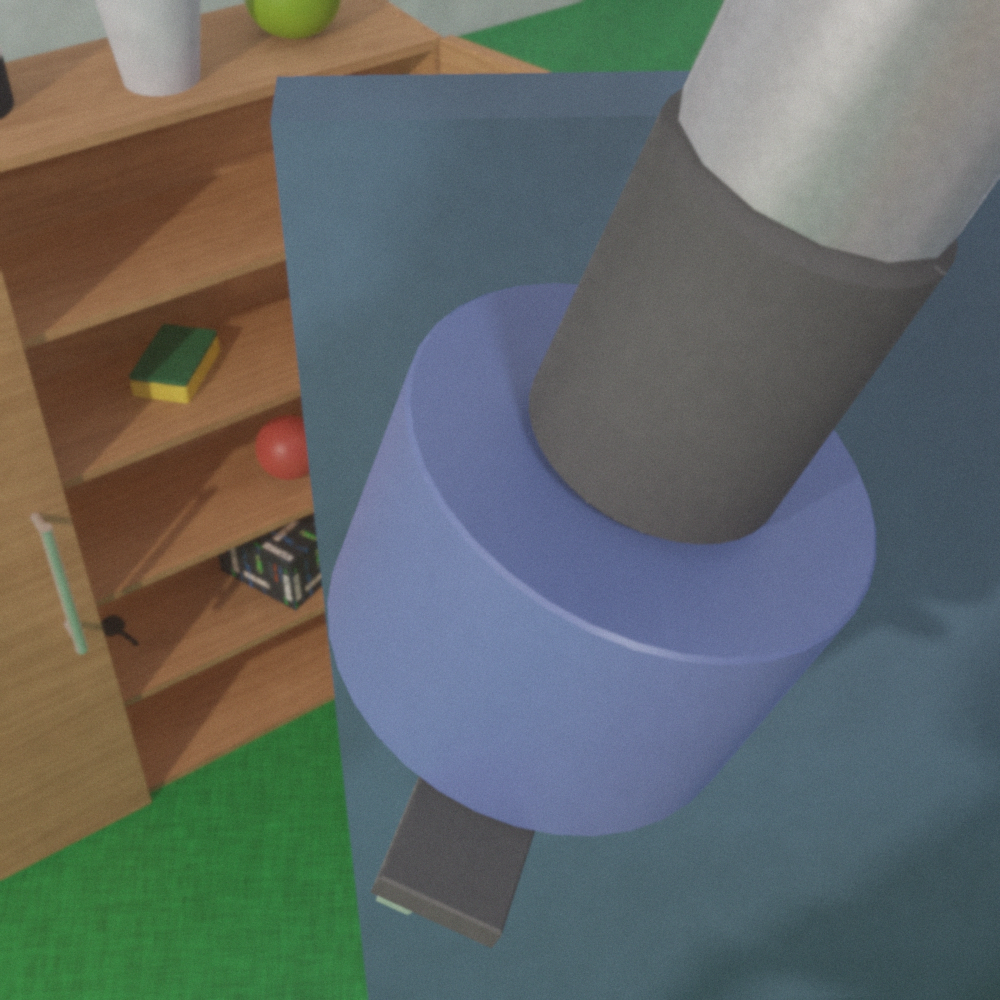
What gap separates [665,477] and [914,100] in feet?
0.21

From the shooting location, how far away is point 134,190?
1.23 m

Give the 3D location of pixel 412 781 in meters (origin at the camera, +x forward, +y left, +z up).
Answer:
(0.416, 0.027, -0.088)

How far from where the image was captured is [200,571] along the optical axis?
5.008 ft

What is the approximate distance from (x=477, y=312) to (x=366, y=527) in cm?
4.1

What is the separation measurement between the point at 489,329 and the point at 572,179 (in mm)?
68

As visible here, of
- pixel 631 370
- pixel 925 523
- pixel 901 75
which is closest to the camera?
pixel 901 75

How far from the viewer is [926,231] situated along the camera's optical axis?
0.531 ft

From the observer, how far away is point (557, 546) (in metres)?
0.19

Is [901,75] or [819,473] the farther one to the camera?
[819,473]

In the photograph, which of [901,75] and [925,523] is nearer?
[901,75]

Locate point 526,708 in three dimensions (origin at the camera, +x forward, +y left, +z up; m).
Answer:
(0.201, -0.004, -0.031)

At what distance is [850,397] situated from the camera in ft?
0.61

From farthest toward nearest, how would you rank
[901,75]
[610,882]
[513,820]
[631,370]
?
[610,882]
[513,820]
[631,370]
[901,75]

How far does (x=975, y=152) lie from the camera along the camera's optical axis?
0.503 feet

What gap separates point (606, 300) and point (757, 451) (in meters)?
0.03

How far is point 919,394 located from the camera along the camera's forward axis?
32.2cm

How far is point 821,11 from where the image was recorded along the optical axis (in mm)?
147

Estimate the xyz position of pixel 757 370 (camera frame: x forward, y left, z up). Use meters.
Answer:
(0.174, -0.034, 0.017)

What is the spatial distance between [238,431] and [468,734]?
4.254 ft

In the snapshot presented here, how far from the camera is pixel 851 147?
0.500 ft

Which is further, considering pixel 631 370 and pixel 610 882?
pixel 610 882
